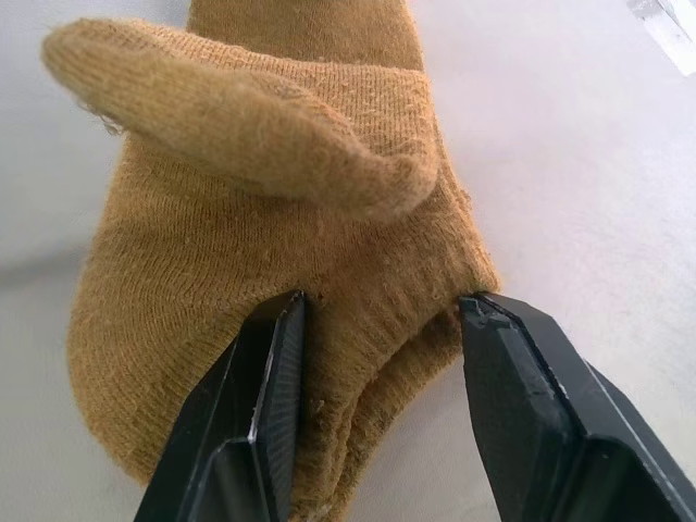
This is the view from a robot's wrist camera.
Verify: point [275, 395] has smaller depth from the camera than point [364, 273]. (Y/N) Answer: Y
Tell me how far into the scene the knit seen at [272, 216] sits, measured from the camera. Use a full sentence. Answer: In this image, the depth of the knit seen at [272, 216] is roughly 9.7 cm.
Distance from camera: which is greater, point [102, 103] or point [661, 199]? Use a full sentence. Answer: As for point [102, 103] and point [661, 199], the farther away is point [661, 199].
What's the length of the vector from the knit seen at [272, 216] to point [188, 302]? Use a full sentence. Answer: The direct distance between the knit seen at [272, 216] and point [188, 302] works out to 2.6 cm.
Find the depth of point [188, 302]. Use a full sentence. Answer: Relative to the camera, point [188, 302] sits at a depth of 9.3 cm.
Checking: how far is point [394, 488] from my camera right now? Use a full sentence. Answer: In camera coordinates, point [394, 488] has a depth of 9.3 cm.
